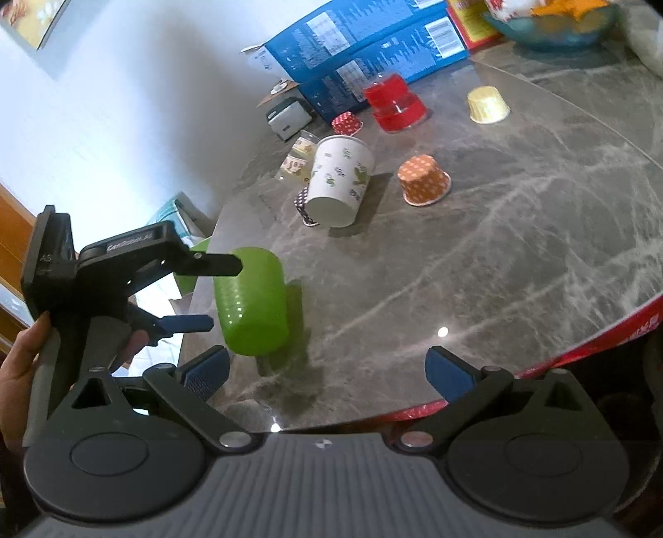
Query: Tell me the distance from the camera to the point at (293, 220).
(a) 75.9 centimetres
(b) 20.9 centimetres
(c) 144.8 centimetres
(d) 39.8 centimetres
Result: d
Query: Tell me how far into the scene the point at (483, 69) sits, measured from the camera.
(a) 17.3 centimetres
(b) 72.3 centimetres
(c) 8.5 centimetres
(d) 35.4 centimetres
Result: d
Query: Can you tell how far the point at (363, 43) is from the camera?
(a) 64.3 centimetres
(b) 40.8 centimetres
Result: b
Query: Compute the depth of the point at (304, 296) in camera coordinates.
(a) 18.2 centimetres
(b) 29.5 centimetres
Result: b
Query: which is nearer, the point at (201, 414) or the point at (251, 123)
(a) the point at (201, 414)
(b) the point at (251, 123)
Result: a
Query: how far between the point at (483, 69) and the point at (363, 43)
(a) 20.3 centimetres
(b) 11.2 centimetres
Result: a
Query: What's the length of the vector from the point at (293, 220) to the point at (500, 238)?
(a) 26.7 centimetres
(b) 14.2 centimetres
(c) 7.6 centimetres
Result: a
